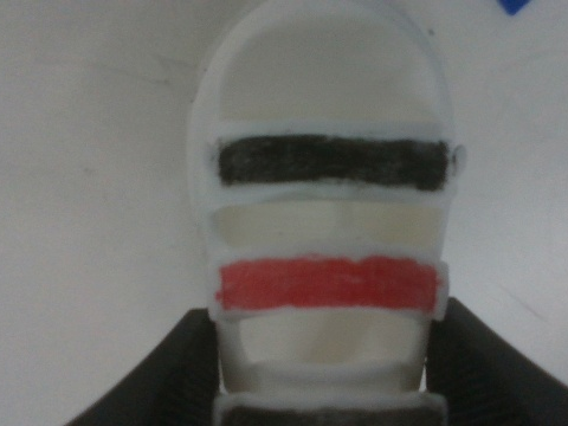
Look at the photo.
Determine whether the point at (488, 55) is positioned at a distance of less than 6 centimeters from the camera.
no
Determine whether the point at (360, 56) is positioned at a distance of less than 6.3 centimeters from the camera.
no
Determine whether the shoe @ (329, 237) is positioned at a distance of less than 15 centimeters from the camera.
yes
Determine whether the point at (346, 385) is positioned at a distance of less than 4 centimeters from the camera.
no
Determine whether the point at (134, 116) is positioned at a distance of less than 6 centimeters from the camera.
no
